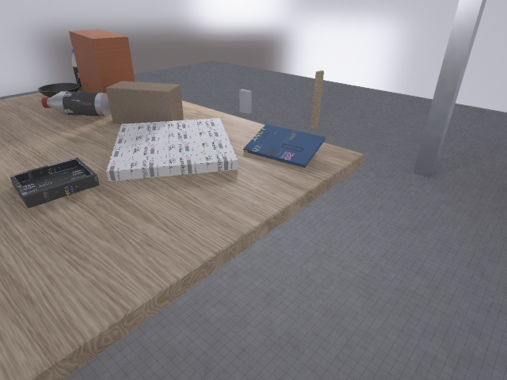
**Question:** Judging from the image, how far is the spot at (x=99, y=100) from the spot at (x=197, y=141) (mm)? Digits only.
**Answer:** 350

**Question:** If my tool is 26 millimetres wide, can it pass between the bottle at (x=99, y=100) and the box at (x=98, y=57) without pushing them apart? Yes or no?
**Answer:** no

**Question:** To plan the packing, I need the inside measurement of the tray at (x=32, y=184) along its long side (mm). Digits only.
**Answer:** 99

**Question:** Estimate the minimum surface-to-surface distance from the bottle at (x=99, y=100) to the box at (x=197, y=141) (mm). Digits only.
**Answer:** 127

